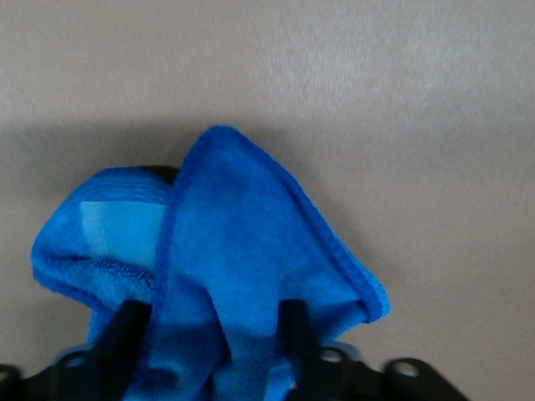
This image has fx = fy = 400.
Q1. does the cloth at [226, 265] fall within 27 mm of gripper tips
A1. no

